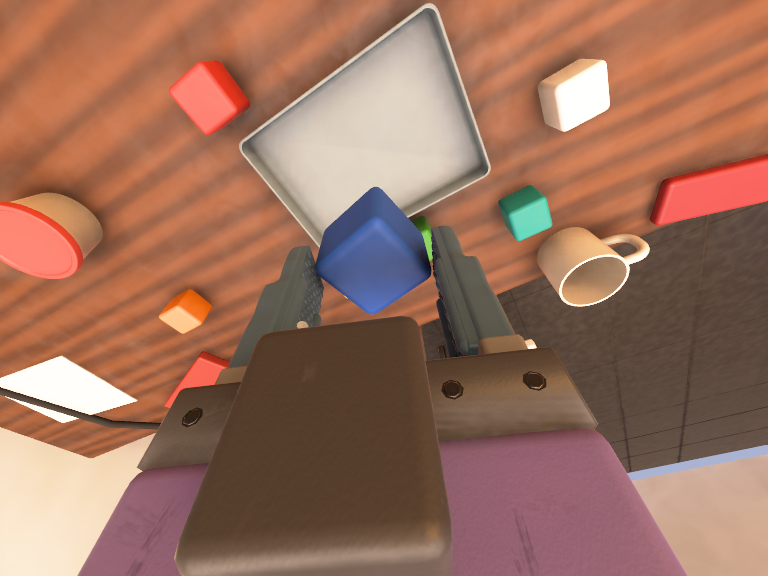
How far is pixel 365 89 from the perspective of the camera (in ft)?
0.989

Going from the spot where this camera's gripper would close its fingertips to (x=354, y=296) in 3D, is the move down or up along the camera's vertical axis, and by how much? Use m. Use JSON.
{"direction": "down", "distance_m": 0.019}

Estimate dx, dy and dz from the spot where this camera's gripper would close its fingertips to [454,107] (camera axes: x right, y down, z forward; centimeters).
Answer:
(7.8, -17.2, 15.6)

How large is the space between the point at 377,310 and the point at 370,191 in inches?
2.45

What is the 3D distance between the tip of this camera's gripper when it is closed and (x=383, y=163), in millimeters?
228

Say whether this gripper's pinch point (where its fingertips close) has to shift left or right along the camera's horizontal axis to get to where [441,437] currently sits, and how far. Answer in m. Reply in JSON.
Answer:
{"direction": "right", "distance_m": 0.016}

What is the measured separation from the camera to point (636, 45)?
0.944 ft

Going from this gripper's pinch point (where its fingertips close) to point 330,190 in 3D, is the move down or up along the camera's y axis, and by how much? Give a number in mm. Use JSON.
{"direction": "up", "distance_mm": 102}

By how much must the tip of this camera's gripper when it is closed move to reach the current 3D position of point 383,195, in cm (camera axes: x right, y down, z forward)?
(0.5, -3.3, -0.2)

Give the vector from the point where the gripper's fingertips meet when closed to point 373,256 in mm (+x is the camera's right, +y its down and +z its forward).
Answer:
(0, 0, -17)

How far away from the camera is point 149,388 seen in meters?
0.609

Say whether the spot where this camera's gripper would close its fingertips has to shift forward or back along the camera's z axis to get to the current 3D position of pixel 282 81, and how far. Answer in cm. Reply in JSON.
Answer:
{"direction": "forward", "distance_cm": 14.0}

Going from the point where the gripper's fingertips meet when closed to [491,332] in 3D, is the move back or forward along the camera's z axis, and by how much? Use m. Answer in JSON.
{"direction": "back", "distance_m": 0.068}

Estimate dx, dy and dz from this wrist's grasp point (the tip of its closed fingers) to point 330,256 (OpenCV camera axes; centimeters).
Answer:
(-2.0, 0.0, -1.6)

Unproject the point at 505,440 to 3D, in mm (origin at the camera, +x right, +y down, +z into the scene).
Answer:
(23, 29, 57)

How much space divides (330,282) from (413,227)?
56 millimetres

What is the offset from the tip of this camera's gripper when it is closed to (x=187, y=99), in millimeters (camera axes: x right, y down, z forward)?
(-169, -152, 111)

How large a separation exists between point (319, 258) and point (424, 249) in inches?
2.15

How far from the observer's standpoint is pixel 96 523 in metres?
1.052

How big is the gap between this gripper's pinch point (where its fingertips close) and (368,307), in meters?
0.025
